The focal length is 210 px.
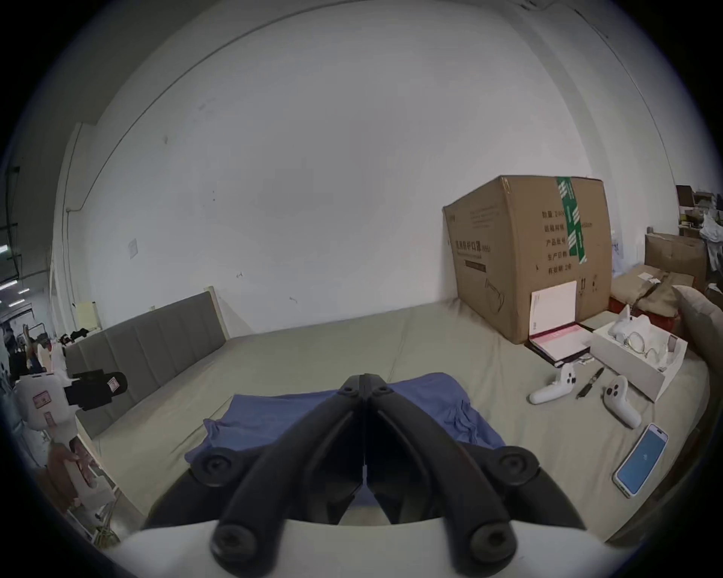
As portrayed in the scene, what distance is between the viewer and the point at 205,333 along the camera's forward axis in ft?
3.541

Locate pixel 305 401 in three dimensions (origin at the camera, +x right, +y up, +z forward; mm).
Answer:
(-147, -295, 499)

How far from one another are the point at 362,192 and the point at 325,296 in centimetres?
60.2

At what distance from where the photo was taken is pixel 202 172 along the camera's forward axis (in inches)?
42.87

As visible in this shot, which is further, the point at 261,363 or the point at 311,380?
the point at 261,363

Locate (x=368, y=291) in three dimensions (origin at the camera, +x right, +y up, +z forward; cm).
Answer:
(3.8, -1.3, 116.0)

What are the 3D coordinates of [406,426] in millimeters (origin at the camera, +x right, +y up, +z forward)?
(16, -49, 66)

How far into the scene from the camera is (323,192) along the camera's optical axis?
1071 millimetres

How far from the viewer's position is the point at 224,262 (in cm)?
120.3

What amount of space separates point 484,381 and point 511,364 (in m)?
0.102

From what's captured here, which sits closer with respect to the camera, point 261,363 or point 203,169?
point 261,363

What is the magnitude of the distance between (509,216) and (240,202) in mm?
1360

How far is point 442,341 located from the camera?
68.4cm

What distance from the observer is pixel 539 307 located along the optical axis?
0.495 m

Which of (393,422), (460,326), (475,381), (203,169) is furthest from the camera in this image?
(203,169)

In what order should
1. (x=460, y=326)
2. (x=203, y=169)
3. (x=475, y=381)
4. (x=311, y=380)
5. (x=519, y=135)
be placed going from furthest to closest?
(x=203, y=169) > (x=519, y=135) > (x=460, y=326) > (x=311, y=380) > (x=475, y=381)

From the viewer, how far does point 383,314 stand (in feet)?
3.632

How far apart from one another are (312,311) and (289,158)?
909mm

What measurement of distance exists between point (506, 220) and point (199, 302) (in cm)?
156.0

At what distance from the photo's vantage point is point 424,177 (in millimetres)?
1009

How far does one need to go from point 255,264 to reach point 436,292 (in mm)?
1064

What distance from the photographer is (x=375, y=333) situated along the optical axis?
0.899m

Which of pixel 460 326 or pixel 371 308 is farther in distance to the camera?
pixel 371 308
